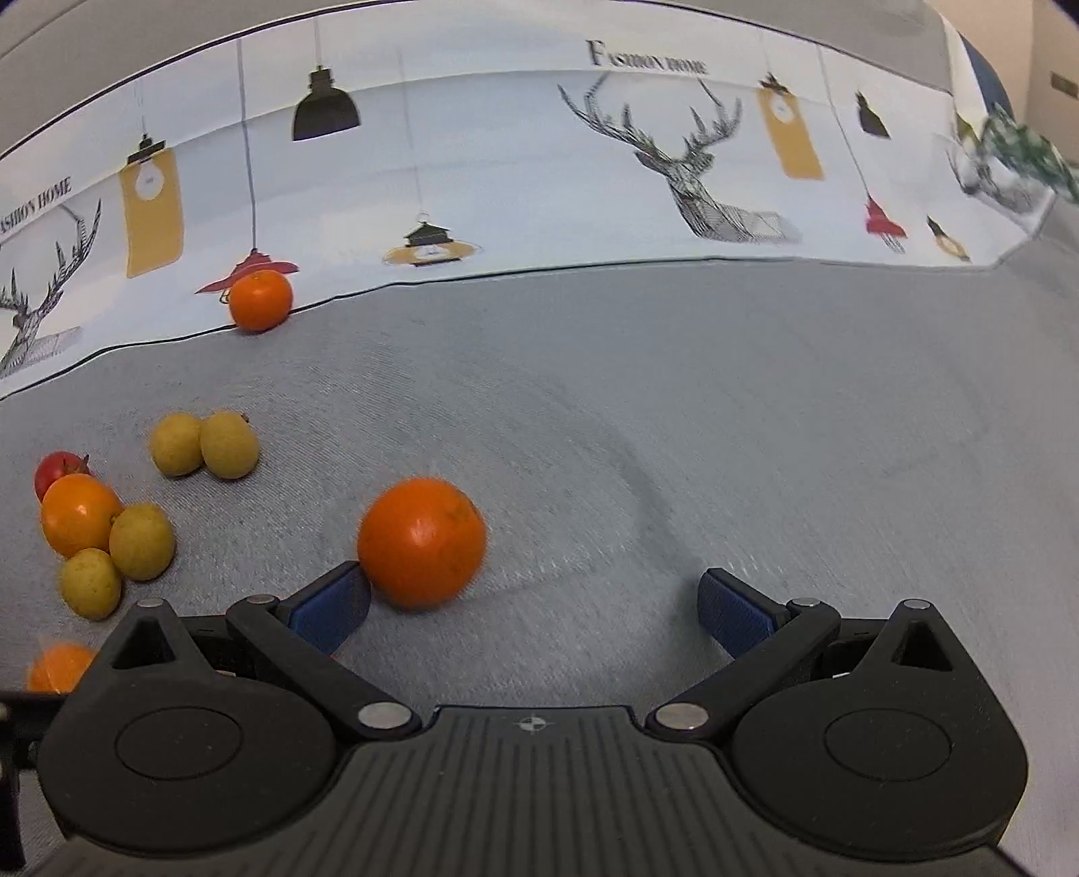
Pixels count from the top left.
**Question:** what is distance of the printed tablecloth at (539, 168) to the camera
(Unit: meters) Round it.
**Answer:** 0.36

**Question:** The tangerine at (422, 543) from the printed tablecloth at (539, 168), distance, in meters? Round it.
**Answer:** 0.35

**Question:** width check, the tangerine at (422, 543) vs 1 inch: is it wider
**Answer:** yes

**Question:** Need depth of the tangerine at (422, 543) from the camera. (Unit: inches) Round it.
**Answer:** 5

